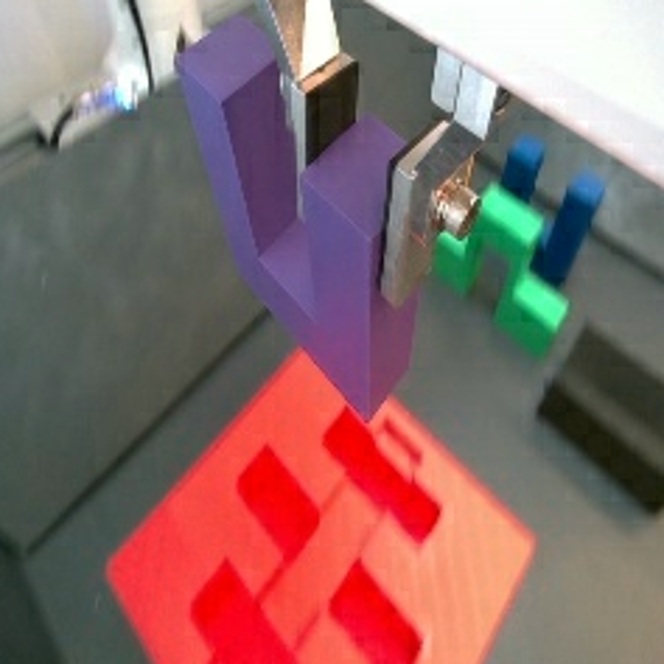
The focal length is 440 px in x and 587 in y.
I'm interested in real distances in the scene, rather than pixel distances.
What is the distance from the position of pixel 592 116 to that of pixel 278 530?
31.7 centimetres

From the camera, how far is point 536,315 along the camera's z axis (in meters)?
0.448

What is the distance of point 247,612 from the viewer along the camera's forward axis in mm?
316

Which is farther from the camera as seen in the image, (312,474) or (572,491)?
(572,491)

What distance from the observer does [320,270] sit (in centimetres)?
16.1

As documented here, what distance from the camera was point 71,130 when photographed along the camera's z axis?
58.9cm

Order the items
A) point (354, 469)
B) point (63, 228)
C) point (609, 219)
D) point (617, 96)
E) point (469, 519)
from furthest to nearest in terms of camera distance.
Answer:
point (609, 219) > point (63, 228) > point (354, 469) > point (469, 519) > point (617, 96)

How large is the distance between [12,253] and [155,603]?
0.251 metres

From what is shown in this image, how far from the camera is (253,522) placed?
0.342 metres

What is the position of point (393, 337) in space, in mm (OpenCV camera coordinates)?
(25, 2, 179)

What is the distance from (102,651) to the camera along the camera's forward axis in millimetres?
348

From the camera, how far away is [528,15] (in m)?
0.067

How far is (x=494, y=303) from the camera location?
51.1 cm

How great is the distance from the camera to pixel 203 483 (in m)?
0.356

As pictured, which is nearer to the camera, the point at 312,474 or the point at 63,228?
the point at 312,474

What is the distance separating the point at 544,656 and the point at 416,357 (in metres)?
0.230

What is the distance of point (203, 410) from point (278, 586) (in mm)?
174

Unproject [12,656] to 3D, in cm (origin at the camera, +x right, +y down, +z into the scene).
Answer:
(-22.8, 17.4, 31.3)

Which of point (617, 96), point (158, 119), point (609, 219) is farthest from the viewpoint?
point (609, 219)

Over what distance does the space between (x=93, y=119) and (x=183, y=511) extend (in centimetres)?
43.8

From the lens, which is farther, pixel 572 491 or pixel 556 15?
pixel 572 491

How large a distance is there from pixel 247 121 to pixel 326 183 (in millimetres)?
54

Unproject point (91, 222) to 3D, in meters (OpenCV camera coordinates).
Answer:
(-0.222, -0.076, 0.402)
